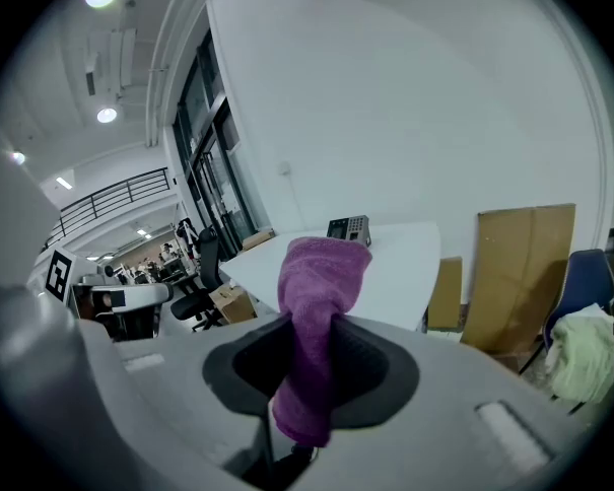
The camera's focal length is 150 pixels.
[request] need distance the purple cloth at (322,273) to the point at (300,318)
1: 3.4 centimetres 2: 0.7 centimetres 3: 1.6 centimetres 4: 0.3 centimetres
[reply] 1: 3.4 centimetres
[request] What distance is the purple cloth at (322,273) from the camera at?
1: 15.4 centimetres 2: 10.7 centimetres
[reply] 2: 10.7 centimetres
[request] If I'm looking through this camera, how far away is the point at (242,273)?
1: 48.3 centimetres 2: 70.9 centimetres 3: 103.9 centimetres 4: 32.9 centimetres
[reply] 2: 70.9 centimetres
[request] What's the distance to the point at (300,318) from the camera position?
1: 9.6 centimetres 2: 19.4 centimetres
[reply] 1: 9.6 centimetres
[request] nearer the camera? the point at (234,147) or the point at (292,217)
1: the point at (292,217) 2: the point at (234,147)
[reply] 1: the point at (292,217)
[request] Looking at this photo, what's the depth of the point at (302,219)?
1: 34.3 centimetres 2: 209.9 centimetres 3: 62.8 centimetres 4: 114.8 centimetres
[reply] 4: 114.8 centimetres
